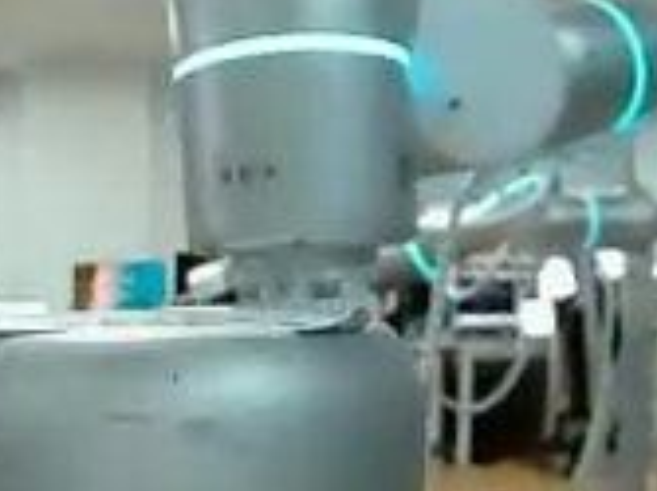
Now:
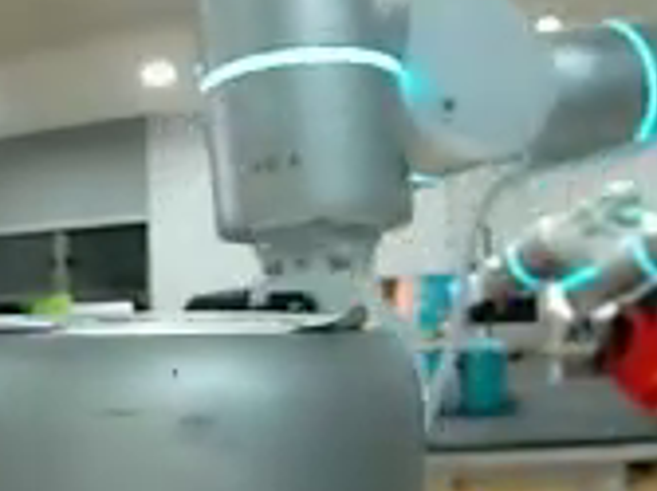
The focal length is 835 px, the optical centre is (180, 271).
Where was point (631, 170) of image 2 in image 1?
hidden
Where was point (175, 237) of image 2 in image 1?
out of view
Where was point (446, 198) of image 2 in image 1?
[154, 186]
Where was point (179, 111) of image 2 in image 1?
out of view
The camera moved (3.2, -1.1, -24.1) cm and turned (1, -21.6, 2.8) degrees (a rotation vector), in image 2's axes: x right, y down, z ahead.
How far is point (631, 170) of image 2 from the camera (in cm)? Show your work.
In image 1: hidden, so can't triangulate
Depth by eye ~ 427.1 cm
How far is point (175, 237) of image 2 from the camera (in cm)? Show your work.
In image 1: out of view, so can't triangulate
Depth by eye ~ 540.5 cm
